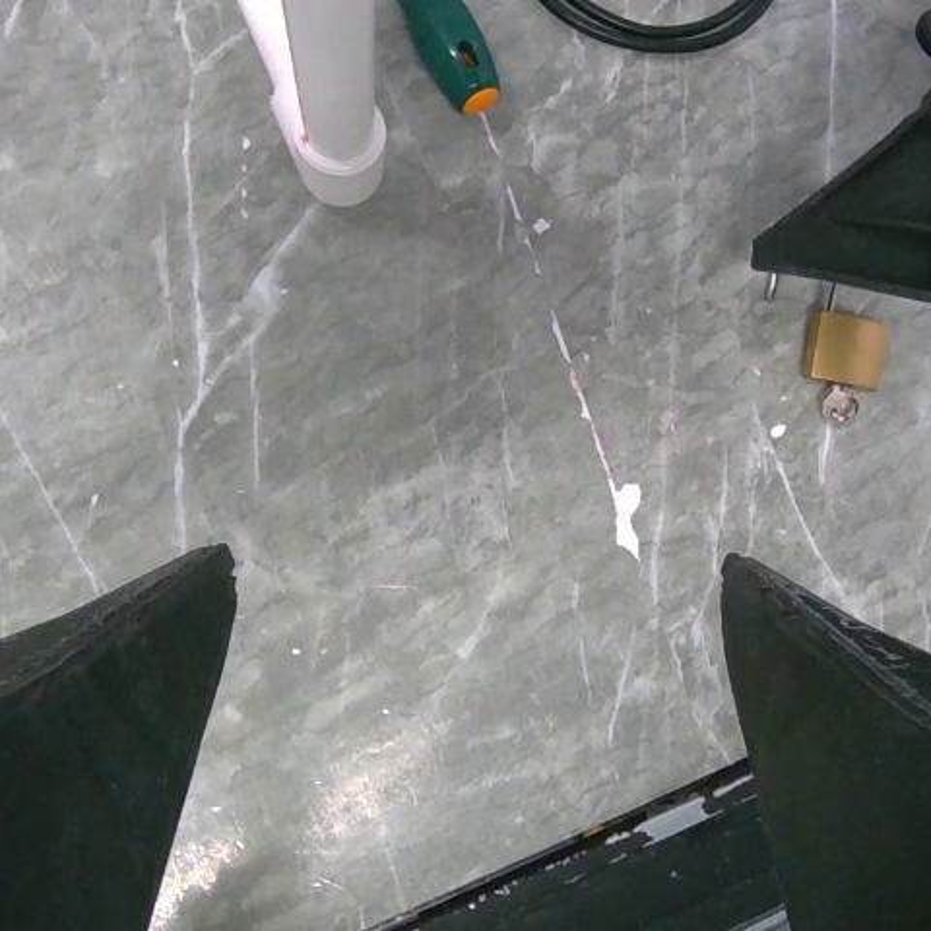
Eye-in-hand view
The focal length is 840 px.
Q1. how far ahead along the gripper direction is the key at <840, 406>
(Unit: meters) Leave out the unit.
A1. 0.192

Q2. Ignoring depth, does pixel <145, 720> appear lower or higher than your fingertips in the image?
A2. lower

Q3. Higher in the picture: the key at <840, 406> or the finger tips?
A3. the key at <840, 406>

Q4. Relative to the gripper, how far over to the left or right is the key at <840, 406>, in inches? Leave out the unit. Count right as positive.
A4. 6.3

